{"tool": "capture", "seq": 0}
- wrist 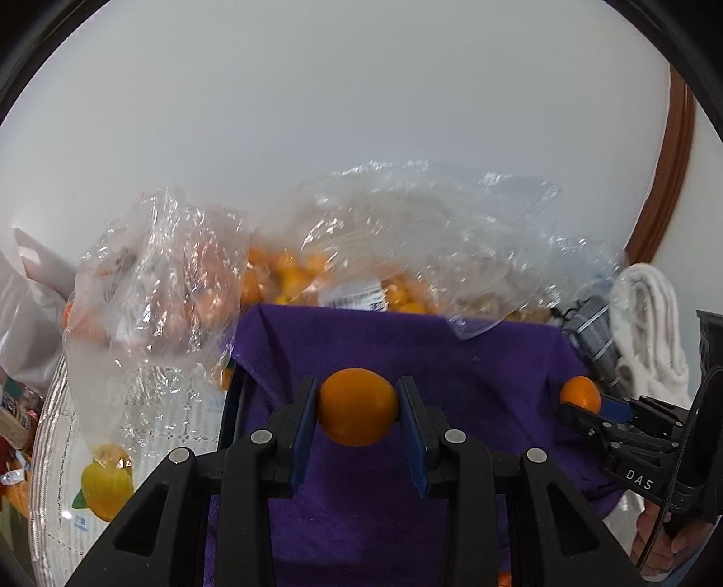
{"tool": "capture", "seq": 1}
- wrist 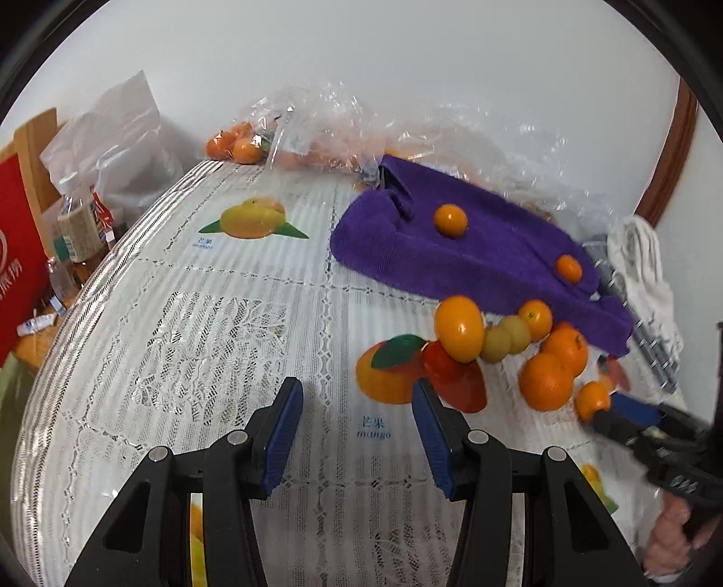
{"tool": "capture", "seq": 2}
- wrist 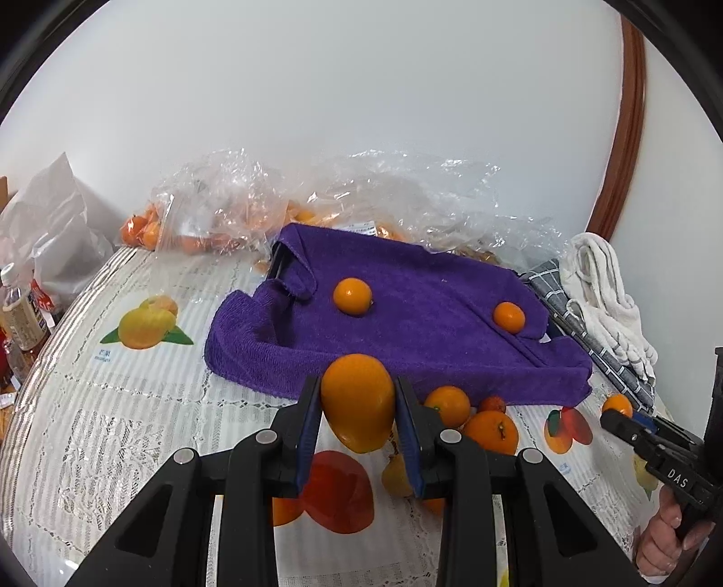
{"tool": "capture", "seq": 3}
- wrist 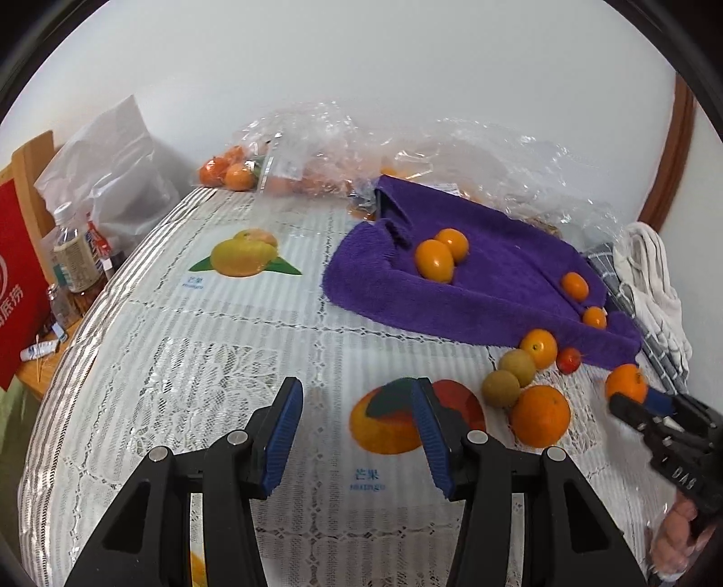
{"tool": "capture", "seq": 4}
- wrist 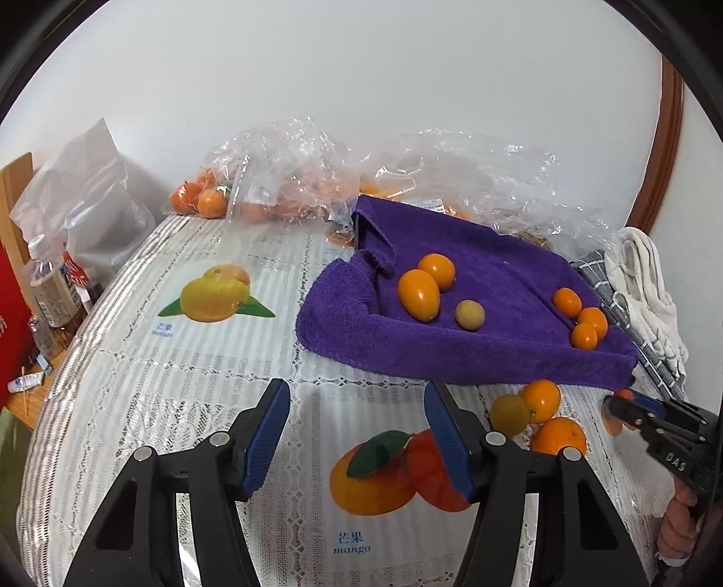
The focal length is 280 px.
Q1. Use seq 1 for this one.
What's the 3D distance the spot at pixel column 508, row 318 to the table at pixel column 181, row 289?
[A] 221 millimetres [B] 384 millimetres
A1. [A] 221 millimetres

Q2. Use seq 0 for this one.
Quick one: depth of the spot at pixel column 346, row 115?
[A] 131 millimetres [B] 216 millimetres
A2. [B] 216 millimetres

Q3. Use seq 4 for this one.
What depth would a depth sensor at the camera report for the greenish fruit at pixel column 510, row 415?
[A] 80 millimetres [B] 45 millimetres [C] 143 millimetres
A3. [C] 143 millimetres

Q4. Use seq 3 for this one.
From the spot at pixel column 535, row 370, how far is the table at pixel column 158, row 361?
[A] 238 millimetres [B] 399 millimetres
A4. [A] 238 millimetres

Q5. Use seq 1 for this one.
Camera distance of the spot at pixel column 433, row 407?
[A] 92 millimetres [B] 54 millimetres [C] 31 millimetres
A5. [A] 92 millimetres

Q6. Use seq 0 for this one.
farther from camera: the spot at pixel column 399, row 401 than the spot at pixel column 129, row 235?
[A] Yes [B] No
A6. [B] No

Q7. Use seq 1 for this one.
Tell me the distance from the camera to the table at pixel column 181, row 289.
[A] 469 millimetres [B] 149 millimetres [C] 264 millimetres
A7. [B] 149 millimetres

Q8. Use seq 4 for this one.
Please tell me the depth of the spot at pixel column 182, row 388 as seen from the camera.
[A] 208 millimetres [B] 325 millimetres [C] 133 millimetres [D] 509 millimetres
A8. [C] 133 millimetres

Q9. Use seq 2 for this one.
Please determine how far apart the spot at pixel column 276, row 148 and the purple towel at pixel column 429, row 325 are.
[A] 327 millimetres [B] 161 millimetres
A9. [A] 327 millimetres

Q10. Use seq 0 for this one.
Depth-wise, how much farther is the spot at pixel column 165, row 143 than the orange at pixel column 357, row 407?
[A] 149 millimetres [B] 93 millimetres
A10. [B] 93 millimetres

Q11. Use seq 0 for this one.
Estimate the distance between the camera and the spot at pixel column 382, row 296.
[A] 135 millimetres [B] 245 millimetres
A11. [B] 245 millimetres

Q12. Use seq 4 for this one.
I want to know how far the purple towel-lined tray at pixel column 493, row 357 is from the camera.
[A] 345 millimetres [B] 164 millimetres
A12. [B] 164 millimetres

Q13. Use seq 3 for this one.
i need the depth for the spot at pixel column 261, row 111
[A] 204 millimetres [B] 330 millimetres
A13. [B] 330 millimetres

